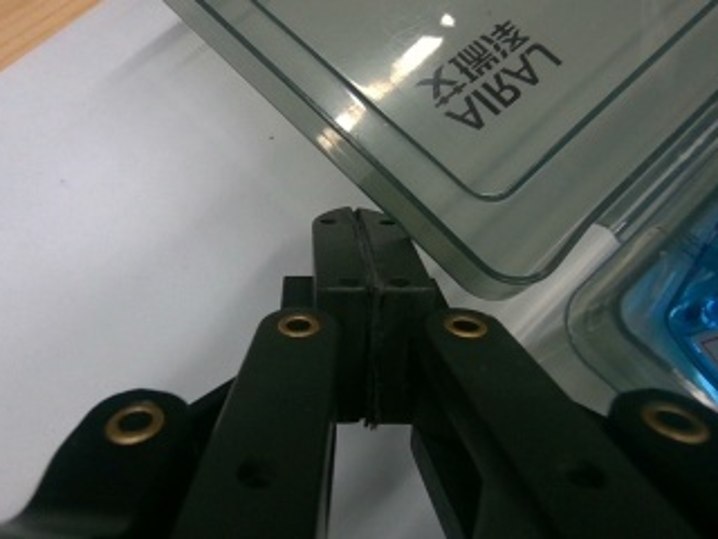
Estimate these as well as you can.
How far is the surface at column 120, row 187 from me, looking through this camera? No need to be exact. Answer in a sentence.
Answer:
The distance from the camera to the surface at column 120, row 187 is 12 cm.
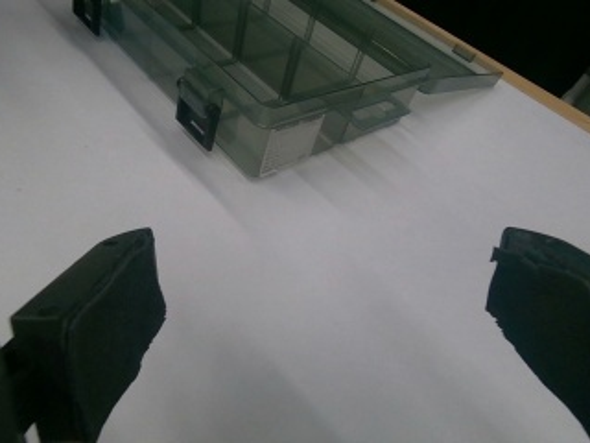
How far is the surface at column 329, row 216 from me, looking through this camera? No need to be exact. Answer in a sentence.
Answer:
The distance from the camera to the surface at column 329, row 216 is 19 cm.
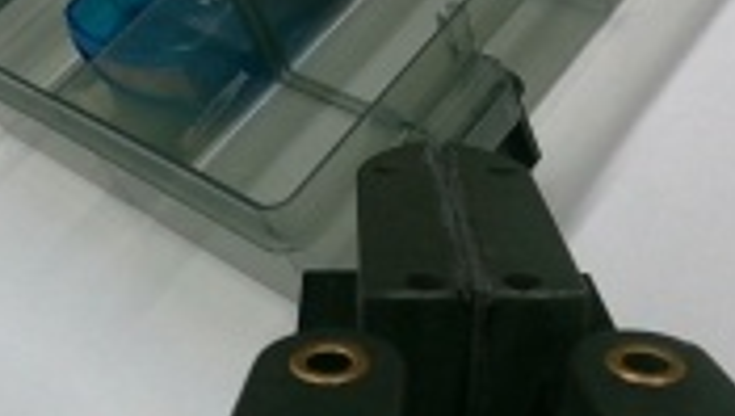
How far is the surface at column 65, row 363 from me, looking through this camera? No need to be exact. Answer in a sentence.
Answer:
The distance from the camera to the surface at column 65, row 363 is 19 cm.
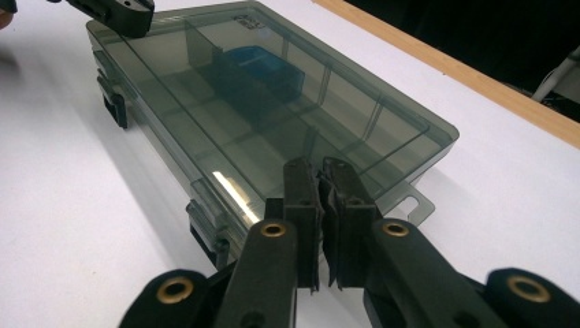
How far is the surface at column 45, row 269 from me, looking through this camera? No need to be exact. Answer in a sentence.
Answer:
The distance from the camera to the surface at column 45, row 269 is 13 cm.
